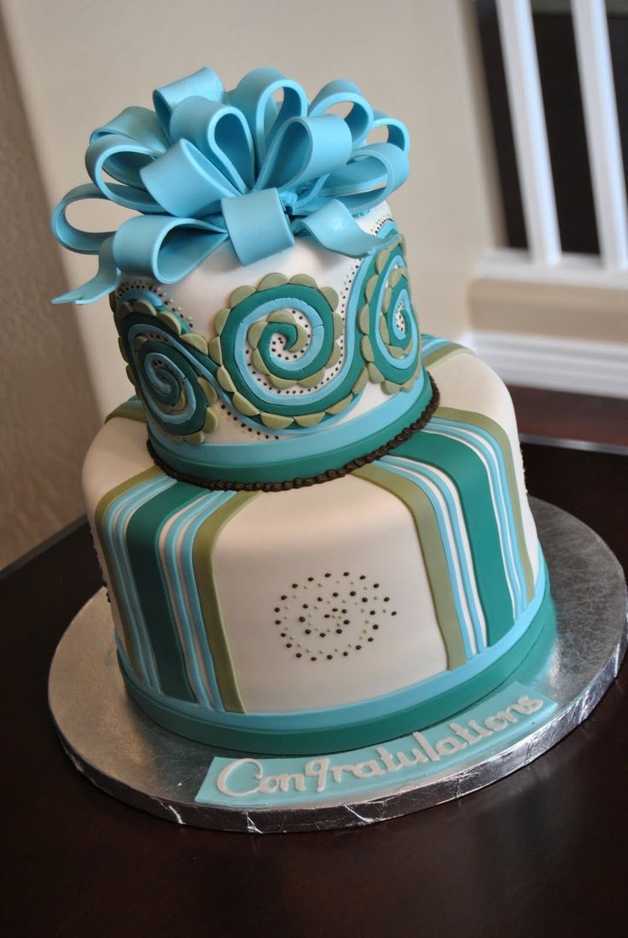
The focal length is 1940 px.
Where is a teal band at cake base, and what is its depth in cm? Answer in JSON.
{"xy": [355, 725], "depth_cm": 104.1}
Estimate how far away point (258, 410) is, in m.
1.012
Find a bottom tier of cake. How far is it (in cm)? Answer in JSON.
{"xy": [327, 580], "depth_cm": 100.8}
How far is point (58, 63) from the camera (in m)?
1.240
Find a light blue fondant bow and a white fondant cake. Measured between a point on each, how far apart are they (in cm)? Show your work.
Light blue fondant bow: pixel (231, 176), depth ≈ 99.4 cm
White fondant cake: pixel (294, 439), depth ≈ 102.6 cm
Offset in the image plane ≈ 13.9 cm
Depth offset = 102.6 − 99.4 = 3.2 cm
Straight-line distance = √(offset in the image plane² + depth offset²) = √(13.9² + 3.2²) = 14.3 cm
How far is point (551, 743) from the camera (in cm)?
104.6
